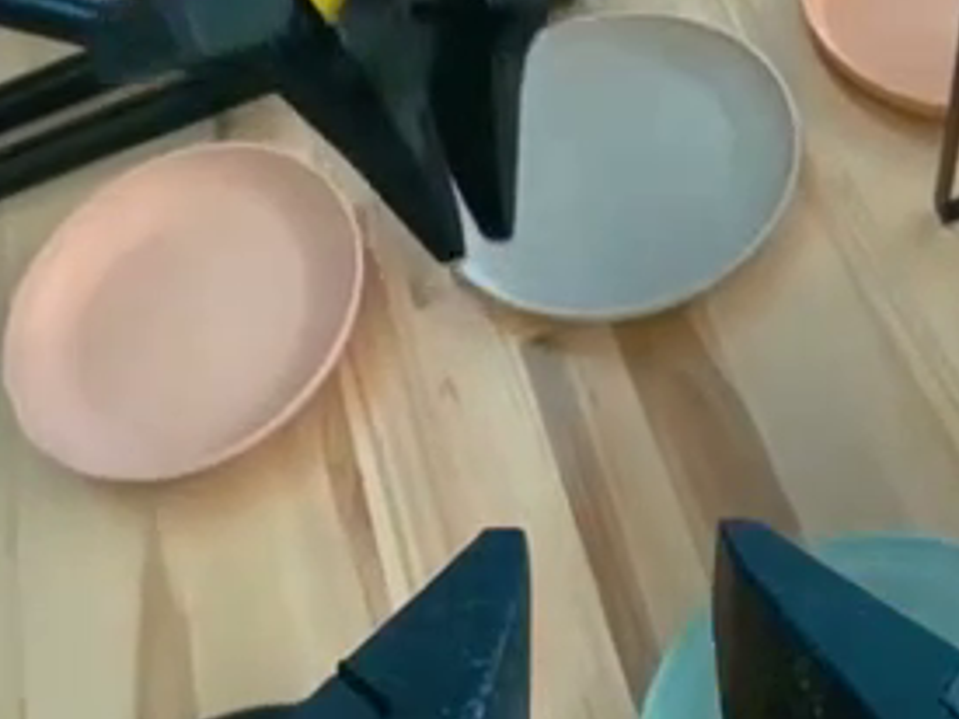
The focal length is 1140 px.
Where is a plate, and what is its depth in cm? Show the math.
Pixel: (186, 305)
Edge pixels: (44, 452), (320, 176)
Size in pixels = √((320 − 44)² + (452 − 176)²) = 390 px
Real size ≈ 19.9 cm
Depth = focal length × real size ÷ size in pixels = 1140 × 19.9 ÷ 390 = 58.2 cm
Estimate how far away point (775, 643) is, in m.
0.084
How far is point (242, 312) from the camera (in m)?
0.590
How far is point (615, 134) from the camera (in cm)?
58.9
